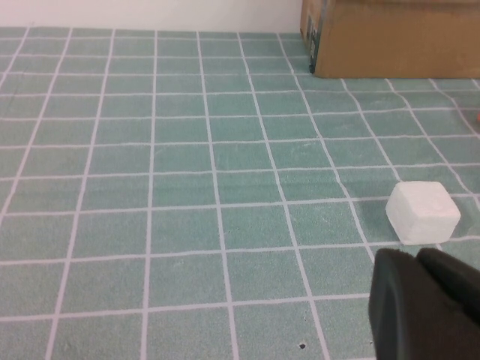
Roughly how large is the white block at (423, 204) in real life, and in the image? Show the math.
True span ≈ 4.2 cm
Opposite edges: (423, 181), (423, 244)
Apparent span = 244 − 181 = 63 px
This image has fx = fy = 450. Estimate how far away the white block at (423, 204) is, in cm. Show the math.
Distance from the camera = focal length × true span ÷ apparent span = 450 × 4.2 ÷ 63 = 30.0 cm
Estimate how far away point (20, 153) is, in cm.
36.0
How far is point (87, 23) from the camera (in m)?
0.525
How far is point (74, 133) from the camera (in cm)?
38.2
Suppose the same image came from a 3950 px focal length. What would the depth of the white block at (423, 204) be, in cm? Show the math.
Distance from the camera = focal length × true span ÷ apparent span = 3950 × 4.2 ÷ 63 = 263.3 cm
